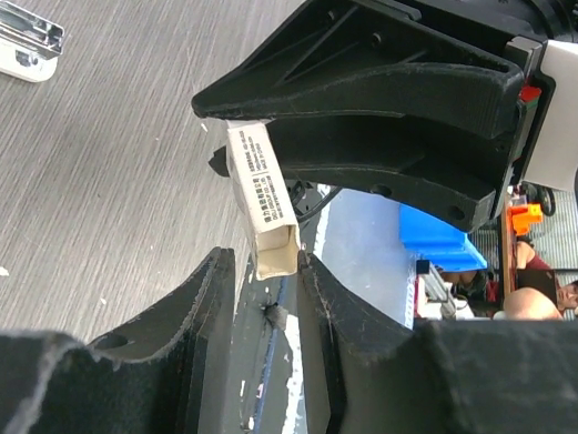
In this picture, how far from the camera is the surface at (354, 72)? -> 15.9 centimetres
Depth-wise, the surface at (51, 245) or the surface at (151, 201): which comes first? -> The surface at (51, 245)
how much further is the surface at (128, 314) than the surface at (361, 147) from the cam -> 8.0 centimetres
Find out if the surface at (297, 234) is farther than 36 centimetres from the camera -> No
How far is the surface at (284, 77) from the surface at (354, 72)? -> 3.1 centimetres
Depth of the surface at (284, 77) from the viewer? -> 17.6 centimetres
